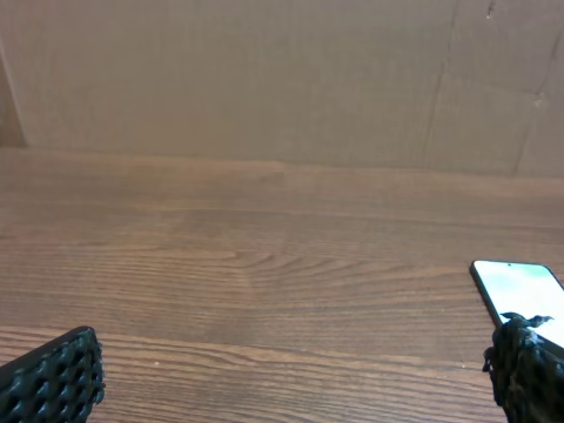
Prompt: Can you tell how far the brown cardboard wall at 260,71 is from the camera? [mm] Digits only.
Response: 559

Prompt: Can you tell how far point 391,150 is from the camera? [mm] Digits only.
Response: 601

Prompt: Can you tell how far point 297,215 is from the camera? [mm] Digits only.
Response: 473

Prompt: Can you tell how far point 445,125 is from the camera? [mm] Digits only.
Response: 575

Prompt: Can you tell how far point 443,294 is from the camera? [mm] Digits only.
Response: 354

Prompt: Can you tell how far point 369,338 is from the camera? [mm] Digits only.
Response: 308

